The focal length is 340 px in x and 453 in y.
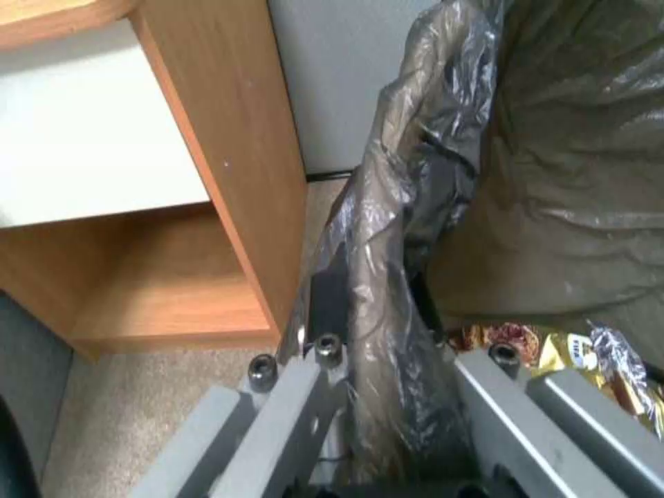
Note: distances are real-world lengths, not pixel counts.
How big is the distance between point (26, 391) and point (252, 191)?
0.47 meters

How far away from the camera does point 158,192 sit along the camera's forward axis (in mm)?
374

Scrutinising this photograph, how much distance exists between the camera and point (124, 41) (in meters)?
0.27

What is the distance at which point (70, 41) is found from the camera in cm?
27.0

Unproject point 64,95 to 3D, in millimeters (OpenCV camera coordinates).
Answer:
(-240, -106, 302)

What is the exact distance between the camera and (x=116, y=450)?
0.56 m

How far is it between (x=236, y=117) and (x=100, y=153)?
0.480 ft

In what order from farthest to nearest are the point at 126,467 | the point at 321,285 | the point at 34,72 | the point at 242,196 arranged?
the point at 126,467
the point at 242,196
the point at 34,72
the point at 321,285

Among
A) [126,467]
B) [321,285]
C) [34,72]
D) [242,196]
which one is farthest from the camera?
[126,467]

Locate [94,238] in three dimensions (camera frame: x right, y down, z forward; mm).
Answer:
(-458, -20, 649)

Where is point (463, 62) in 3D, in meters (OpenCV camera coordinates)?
(0.052, -0.056, 0.131)

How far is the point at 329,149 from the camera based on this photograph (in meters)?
0.69

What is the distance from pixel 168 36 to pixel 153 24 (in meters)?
0.02

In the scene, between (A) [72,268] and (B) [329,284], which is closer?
(B) [329,284]

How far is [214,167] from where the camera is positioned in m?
0.36

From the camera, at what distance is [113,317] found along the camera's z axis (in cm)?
60.7

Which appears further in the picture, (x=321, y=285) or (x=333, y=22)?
(x=333, y=22)

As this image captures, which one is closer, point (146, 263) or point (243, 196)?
point (243, 196)

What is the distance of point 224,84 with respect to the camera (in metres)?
0.38

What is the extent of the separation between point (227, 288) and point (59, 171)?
0.939 ft

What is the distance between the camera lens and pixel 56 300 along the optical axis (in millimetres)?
577

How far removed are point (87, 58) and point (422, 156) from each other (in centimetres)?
29.7

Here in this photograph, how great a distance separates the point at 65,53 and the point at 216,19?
5.84 inches
